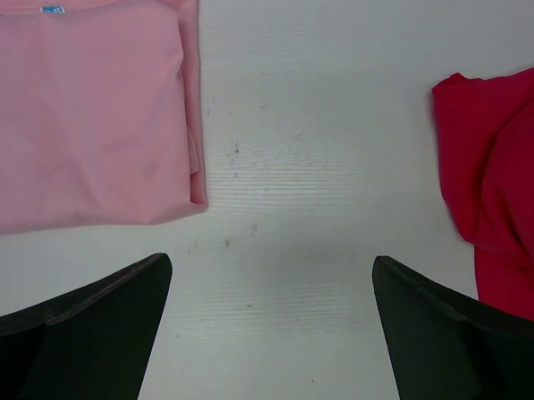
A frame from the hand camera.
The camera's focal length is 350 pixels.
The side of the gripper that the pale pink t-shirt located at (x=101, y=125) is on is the left.
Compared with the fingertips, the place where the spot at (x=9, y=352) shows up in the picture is lower.
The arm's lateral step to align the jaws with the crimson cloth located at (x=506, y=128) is 182 millimeters to the right.
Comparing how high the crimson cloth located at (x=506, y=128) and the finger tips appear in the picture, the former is higher.
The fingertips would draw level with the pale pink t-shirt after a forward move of 176 millimeters.
